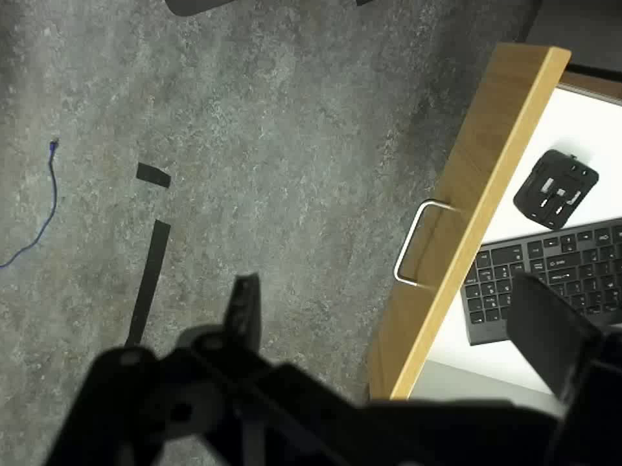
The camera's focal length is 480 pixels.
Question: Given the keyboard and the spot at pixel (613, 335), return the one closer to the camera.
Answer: The spot at pixel (613, 335)

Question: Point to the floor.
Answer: (290, 161)

